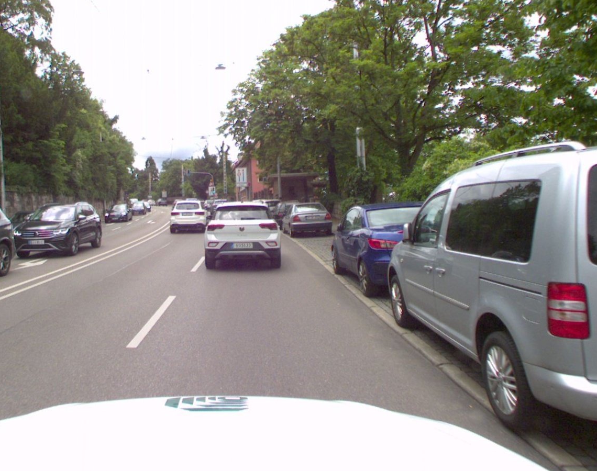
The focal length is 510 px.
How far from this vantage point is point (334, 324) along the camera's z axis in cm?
649

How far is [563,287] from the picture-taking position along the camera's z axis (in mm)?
3318

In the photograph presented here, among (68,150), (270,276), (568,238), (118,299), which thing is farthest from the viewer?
(68,150)

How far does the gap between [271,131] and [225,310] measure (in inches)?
906

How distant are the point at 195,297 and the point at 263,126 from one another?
23338 millimetres

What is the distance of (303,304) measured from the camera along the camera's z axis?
25.6ft

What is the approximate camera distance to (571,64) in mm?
7084

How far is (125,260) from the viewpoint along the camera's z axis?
13.3 m

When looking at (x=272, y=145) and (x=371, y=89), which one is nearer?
(x=371, y=89)

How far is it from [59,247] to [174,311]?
357 inches

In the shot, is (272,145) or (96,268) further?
(272,145)

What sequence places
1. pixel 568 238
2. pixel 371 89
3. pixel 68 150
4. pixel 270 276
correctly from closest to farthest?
pixel 568 238, pixel 270 276, pixel 371 89, pixel 68 150

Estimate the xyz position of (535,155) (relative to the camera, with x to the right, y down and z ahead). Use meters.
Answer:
(1.50, -0.53, 3.68)

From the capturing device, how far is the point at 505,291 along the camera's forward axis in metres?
3.67

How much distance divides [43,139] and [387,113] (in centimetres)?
2249

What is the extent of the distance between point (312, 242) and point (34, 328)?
12964 millimetres

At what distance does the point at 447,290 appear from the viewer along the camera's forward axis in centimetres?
470

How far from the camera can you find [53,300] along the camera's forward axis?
762 cm

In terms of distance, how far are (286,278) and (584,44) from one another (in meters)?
6.02

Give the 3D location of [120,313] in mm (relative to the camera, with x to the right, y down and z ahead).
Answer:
(-2513, 1100, 6872)

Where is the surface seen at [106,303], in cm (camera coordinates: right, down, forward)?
(-302, 106, 760)

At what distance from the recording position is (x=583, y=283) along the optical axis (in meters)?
3.25
